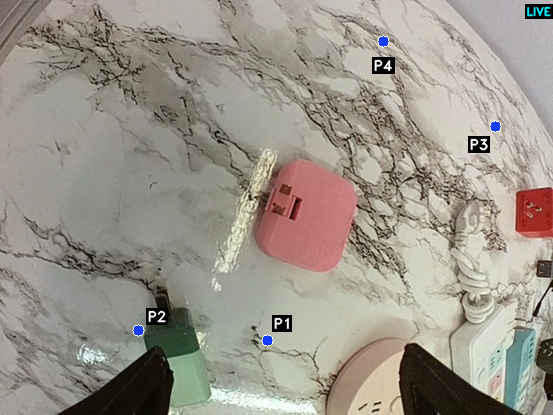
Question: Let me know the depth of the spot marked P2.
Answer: Looks like 0.154 m.

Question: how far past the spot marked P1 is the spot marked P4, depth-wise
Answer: That's about 0.060 m.

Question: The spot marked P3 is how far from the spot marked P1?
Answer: 0.388 m or so.

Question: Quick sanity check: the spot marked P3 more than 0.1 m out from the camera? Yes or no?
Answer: Yes.

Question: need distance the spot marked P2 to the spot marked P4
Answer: Roughly 0.320 m.

